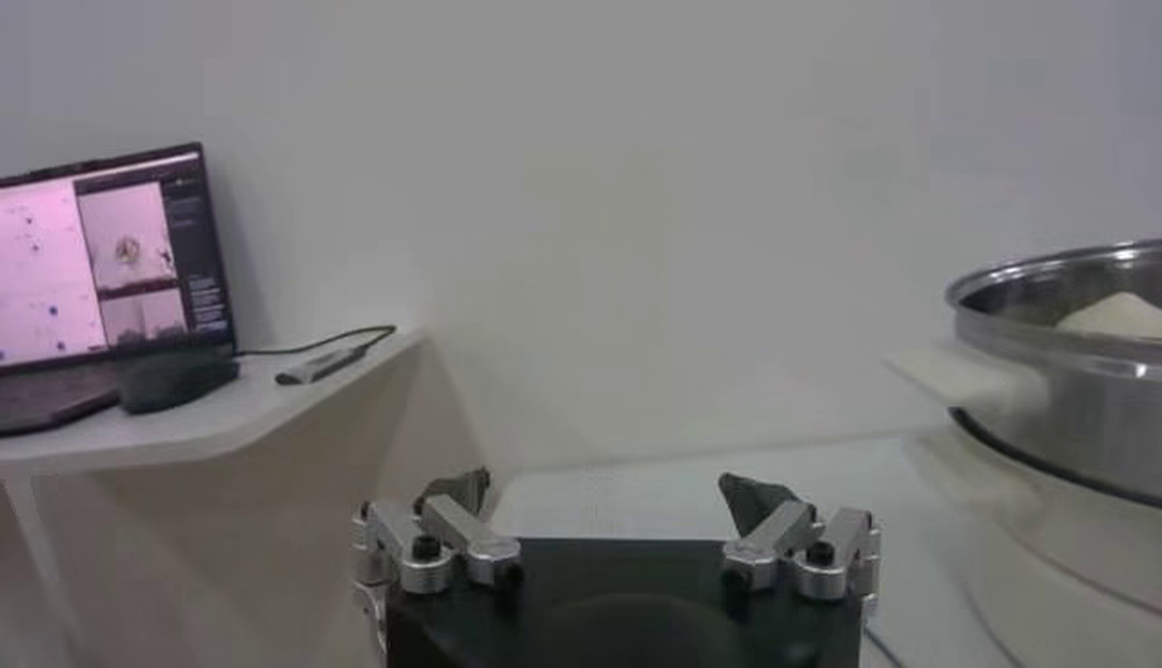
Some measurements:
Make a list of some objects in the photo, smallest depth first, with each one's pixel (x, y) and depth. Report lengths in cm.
- metal steamer pot: [1053, 443], 29.0 cm
- white electric cooker: [1066, 574], 30.6 cm
- black computer mouse: [162, 382], 51.8 cm
- black laptop: [106, 264], 74.0 cm

